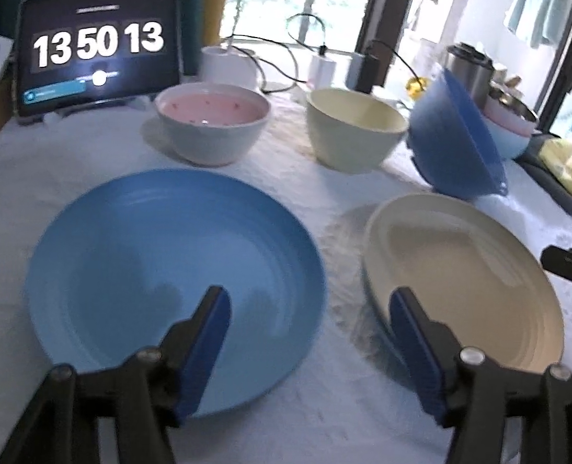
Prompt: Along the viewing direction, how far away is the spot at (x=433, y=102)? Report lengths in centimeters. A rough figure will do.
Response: 27 centimeters or so.

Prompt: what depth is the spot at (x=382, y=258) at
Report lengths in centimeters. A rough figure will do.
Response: It's roughly 22 centimeters from the lens.

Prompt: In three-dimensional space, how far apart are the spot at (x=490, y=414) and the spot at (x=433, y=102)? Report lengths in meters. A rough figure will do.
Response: I get 0.30 meters.

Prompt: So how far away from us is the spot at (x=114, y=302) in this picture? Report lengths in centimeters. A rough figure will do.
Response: Estimated at 18 centimeters.

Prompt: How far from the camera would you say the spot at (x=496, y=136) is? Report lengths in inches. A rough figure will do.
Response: It's 17 inches away.

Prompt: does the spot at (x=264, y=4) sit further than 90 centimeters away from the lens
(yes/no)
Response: Yes

